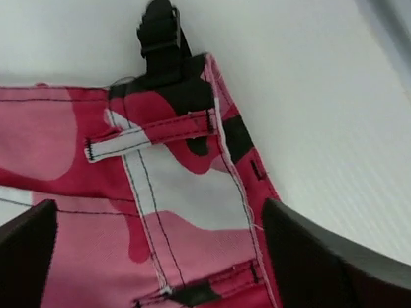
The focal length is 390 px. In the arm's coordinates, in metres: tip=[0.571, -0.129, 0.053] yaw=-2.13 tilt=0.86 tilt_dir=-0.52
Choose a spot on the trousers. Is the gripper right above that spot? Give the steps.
Trousers: at (174, 215)
Where the gripper would land: (159, 203)
Error right in the image ≈ 0.006 m
Error up in the image ≈ -0.006 m
Image right, in the arm's axes = (cos(yaw), sin(yaw)) = (cos(-2.13), sin(-2.13)) = (-0.531, -0.848)
Image up, in the arm's axes = (-sin(yaw), cos(yaw)) = (0.848, -0.531)
Move = error right × image right + error up × image up = 0.006 × (-0.531, -0.848) + (-0.006) × (0.848, -0.531) = (-0.008, -0.002) m
Target = tip + move = (0.571, -0.129) + (-0.008, -0.002) = (0.563, -0.131) m
Length of the move = √((-0.008)² + (-0.002)²) = 0.008 m
Lined up (within 0.02 m)? 0.008 < 0.02, so yes
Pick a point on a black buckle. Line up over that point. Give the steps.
Black buckle: at (163, 32)
Where the gripper would land: (159, 203)
Error right in the image ≈ 0.002 m
Error up in the image ≈ 0.073 m
Image right, in the arm's axes = (cos(yaw), sin(yaw)) = (cos(-2.13), sin(-2.13)) = (-0.531, -0.848)
Image up, in the arm's axes = (-sin(yaw), cos(yaw)) = (0.848, -0.531)
Move = error right × image right + error up × image up = 0.002 × (-0.531, -0.848) + 0.073 × (0.848, -0.531) = (0.061, -0.040) m
Target = tip + move = (0.571, -0.129) + (0.061, -0.040) = (0.632, -0.169) m
Length of the move = √(0.061² + (-0.040)²) = 0.073 m
Lined up to begin with (within 0.02 m)? 0.073 ≥ 0.02, so no
